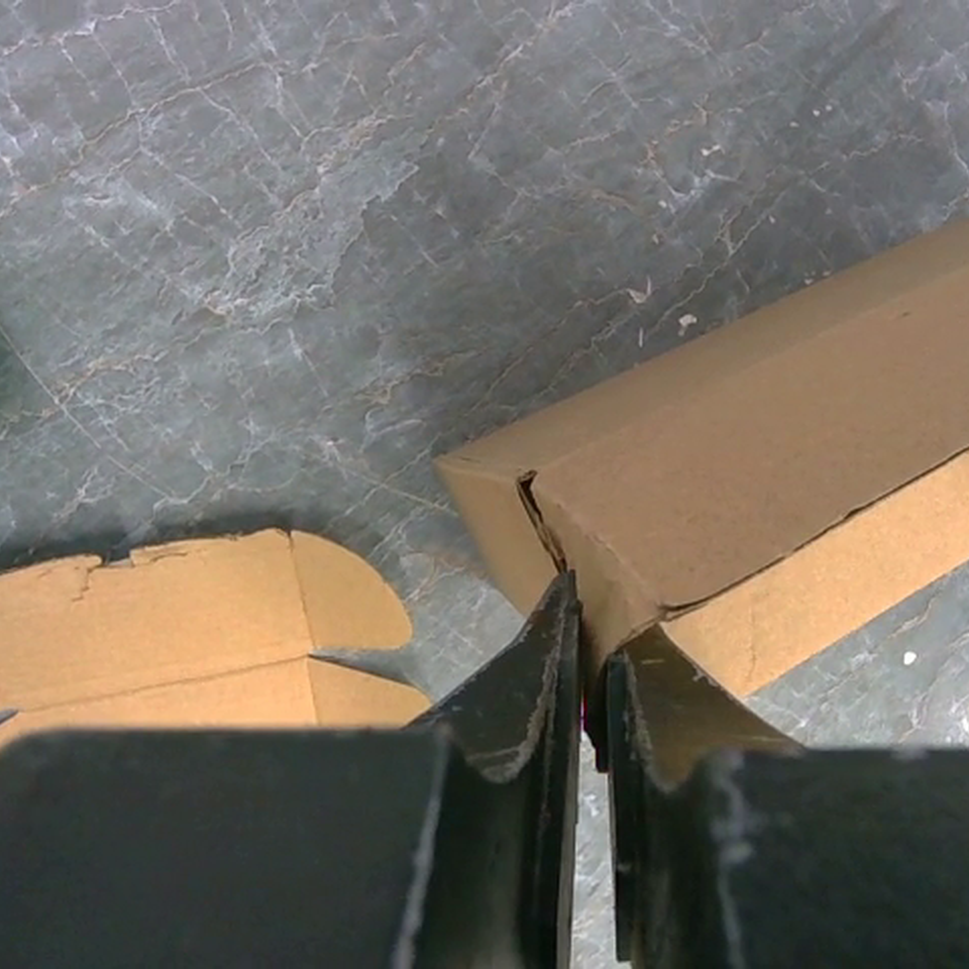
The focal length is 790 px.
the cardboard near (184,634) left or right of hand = left
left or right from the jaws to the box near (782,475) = right
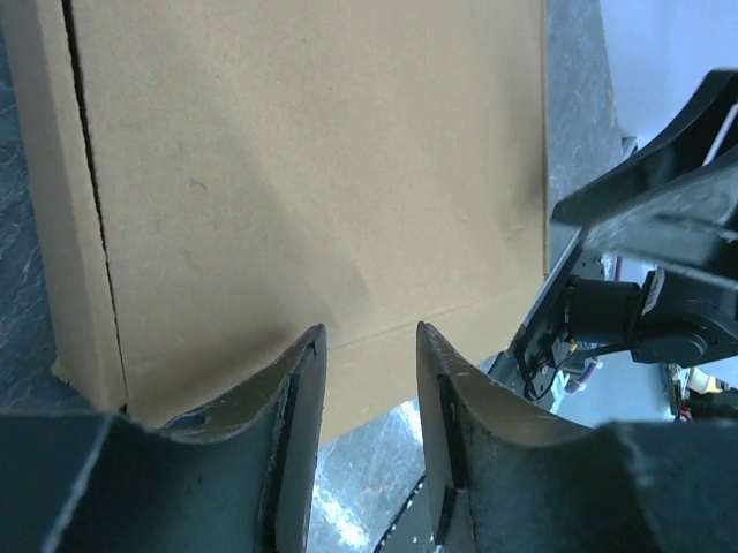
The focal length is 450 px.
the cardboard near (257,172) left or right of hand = left
